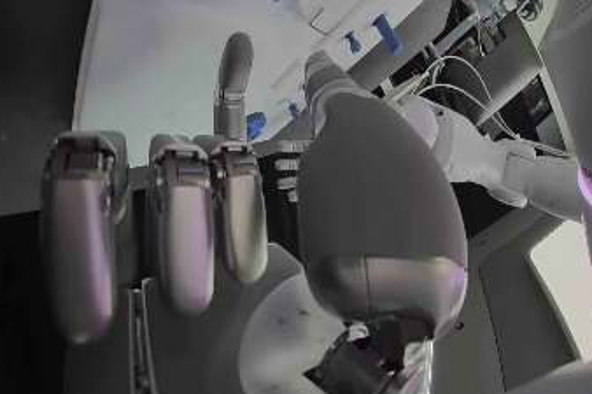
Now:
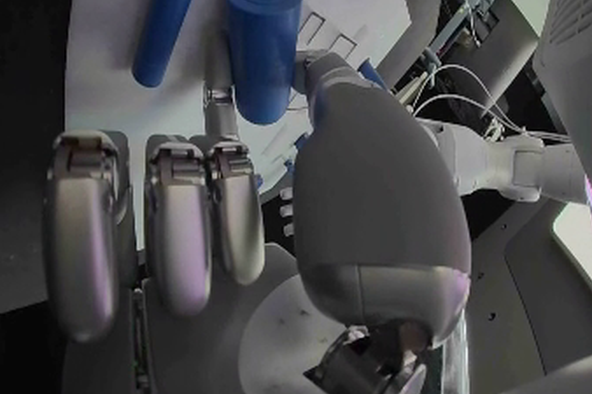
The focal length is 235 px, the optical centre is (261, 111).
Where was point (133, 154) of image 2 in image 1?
[160, 24]
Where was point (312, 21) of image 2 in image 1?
out of view
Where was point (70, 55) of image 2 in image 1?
out of view
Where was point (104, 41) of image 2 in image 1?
out of view
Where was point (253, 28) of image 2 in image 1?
out of view
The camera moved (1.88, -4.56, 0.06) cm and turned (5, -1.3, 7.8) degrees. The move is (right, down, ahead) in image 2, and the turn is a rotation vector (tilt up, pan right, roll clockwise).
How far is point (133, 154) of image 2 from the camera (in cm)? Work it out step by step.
Same point in image 1: (160, 24)
Lens distortion: too large to triangulate
Estimated depth ≈ 14.0 cm
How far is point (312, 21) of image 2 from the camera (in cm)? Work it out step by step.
Same point in image 1: out of view, so can't triangulate
Estimated depth ≈ 14.1 cm
